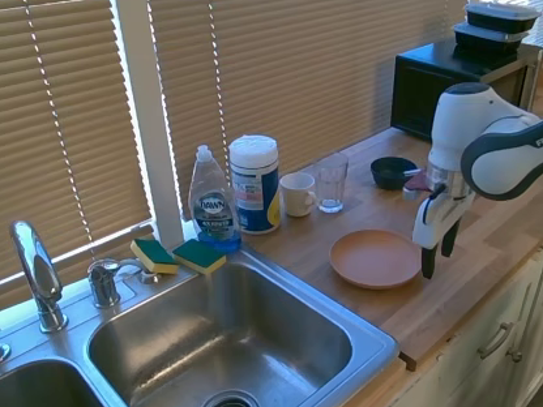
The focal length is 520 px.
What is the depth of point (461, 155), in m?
0.838
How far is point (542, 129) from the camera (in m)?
0.686
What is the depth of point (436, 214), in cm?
84.5
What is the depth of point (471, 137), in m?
0.819
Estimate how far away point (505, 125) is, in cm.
76.4
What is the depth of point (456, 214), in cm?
93.3
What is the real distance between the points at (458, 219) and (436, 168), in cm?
16.5
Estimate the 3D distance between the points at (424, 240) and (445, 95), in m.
0.236
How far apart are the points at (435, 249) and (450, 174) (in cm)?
14.6
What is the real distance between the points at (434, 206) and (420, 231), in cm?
4.7
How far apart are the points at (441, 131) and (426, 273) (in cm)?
27.5
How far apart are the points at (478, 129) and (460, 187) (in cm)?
10.1
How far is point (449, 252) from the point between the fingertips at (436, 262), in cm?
4.1
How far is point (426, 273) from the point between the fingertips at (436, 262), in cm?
4.8
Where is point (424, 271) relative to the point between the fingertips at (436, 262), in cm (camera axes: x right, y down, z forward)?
-3.1, 1.2, -3.5
